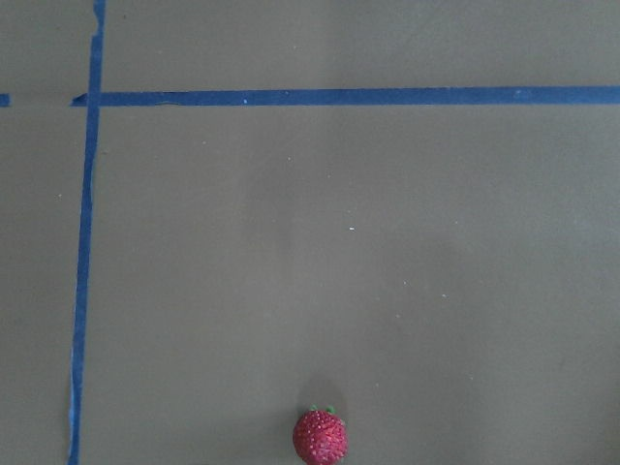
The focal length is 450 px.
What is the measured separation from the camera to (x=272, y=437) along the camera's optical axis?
284 millimetres

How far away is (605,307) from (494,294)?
0.191 feet

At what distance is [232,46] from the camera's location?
292 mm

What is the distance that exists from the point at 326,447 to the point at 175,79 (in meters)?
0.25

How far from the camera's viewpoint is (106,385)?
0.31m

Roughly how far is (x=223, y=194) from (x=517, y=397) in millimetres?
215

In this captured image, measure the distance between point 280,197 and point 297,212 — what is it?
0.01m

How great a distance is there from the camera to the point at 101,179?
312mm

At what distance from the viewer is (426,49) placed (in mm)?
267

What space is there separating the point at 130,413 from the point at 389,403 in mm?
176

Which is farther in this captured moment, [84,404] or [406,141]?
[84,404]

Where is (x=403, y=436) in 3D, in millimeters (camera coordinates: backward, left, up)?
(-268, -55, -123)

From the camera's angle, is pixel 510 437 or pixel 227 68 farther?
pixel 227 68

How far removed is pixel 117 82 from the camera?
0.31 meters

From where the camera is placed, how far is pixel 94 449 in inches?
12.22

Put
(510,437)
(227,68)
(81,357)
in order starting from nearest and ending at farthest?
1. (510,437)
2. (227,68)
3. (81,357)

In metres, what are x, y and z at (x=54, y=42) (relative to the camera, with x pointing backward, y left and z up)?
(-0.321, 0.185, 0.136)

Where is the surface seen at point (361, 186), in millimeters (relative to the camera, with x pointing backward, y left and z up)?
(-274, -31, 27)

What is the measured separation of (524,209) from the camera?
0.26 m

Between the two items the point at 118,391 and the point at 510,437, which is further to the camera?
the point at 118,391

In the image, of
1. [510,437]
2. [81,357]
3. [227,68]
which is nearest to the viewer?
[510,437]

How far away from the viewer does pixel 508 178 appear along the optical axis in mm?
257
